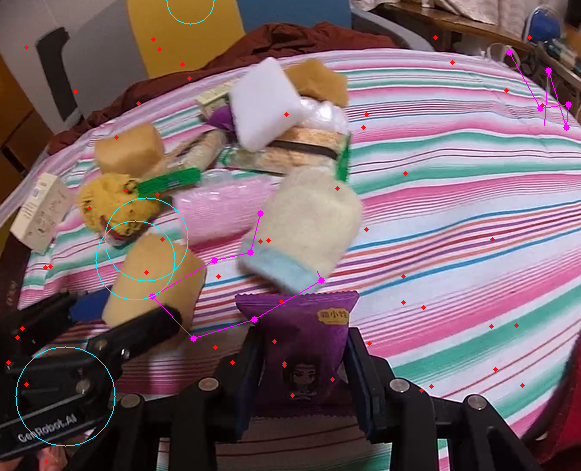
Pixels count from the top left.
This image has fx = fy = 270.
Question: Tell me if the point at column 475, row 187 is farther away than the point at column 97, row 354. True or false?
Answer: True.

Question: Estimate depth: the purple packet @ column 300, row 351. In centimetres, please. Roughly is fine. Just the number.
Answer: 10

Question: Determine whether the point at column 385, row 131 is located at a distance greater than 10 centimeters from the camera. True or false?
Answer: True.

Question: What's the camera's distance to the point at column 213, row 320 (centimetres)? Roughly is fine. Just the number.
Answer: 15

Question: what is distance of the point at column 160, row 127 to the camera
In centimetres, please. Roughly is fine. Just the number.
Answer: 32

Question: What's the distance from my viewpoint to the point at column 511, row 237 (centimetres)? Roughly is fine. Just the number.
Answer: 14

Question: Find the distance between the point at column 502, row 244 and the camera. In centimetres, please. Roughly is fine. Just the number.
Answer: 14

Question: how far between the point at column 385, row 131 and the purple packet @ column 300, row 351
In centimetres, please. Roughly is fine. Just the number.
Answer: 21

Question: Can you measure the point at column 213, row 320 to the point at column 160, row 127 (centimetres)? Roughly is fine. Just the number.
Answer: 29

